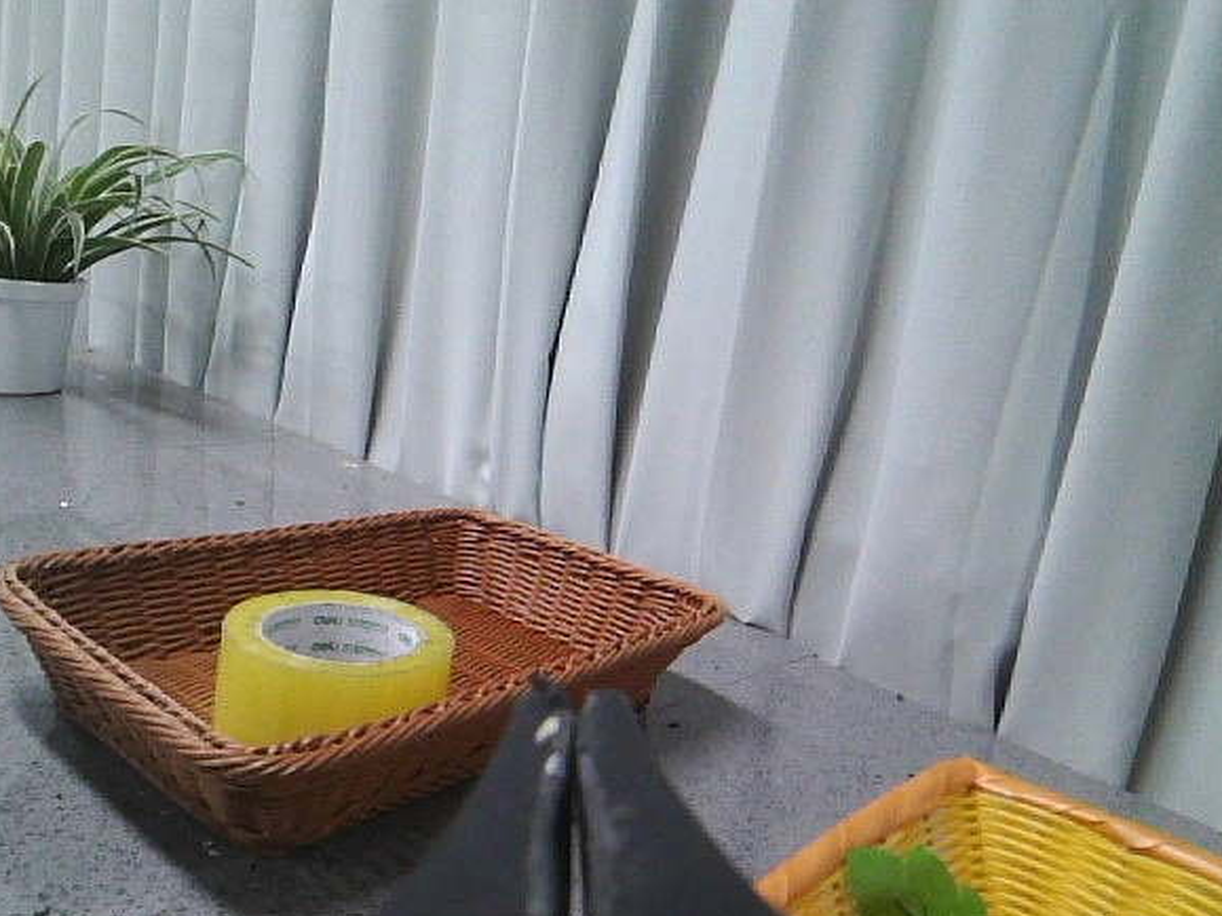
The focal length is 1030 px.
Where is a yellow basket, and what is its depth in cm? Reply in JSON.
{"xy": [1125, 904], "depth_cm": 41.0}
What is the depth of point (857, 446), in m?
0.743
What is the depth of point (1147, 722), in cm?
62.3
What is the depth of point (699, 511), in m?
0.808
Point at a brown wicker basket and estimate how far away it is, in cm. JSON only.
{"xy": [117, 621], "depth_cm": 54.6}
